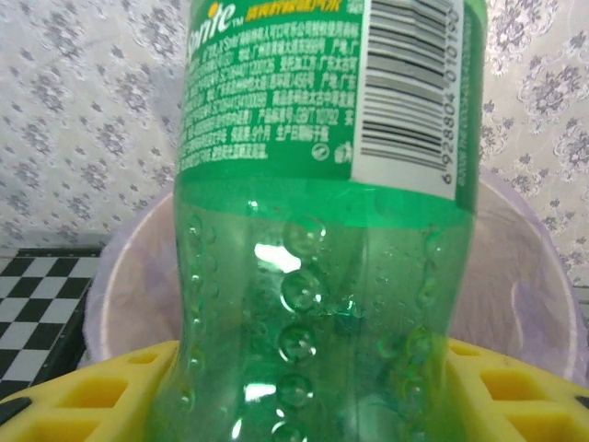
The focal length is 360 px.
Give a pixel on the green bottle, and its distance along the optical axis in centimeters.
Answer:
[322, 276], 6.1 centimeters

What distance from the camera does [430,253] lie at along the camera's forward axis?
0.216 feet

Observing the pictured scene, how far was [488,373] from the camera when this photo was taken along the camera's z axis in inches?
2.80

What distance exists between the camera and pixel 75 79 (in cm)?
42.7

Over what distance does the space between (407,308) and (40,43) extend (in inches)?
19.96

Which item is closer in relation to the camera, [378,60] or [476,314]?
[378,60]

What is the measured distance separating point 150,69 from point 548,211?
520 mm

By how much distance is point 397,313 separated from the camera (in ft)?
0.21

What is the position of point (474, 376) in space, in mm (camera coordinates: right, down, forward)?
(35, 30, 69)

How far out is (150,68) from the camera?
40.5 centimetres

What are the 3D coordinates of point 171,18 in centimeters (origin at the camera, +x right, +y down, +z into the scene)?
(-12.7, -20.8, 36.5)

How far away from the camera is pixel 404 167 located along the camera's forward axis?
0.06m

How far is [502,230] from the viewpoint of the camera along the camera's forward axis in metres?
0.24

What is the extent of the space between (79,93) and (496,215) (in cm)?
47.5

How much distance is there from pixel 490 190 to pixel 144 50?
37.3cm

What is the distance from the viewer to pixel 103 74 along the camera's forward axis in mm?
417

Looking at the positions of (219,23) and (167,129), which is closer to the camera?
(219,23)

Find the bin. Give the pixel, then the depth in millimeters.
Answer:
[129, 276], 225 millimeters

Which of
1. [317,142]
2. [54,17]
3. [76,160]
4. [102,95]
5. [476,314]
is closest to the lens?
[317,142]
